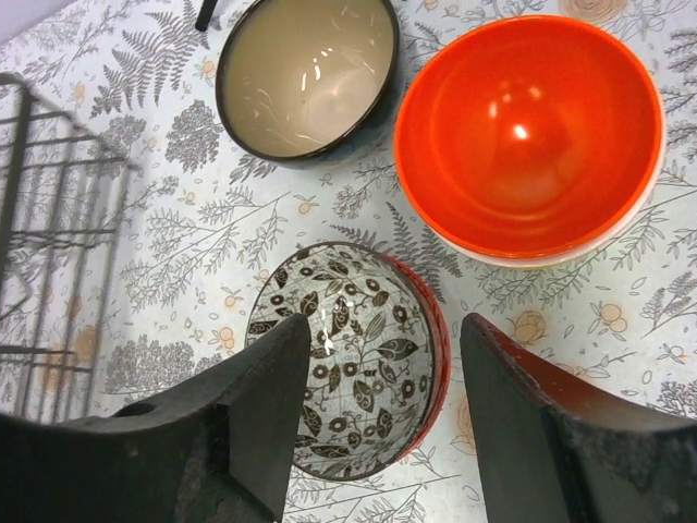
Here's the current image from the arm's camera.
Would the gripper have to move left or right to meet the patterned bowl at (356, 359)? Left.
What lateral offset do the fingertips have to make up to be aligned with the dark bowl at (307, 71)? 5.3 centimeters to the left.
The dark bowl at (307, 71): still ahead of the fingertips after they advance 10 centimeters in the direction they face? Yes.
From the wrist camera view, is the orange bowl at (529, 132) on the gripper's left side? No.
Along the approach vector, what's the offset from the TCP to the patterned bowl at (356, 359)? About 5.7 centimeters.
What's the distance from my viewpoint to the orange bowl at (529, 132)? About 22.9 centimeters.
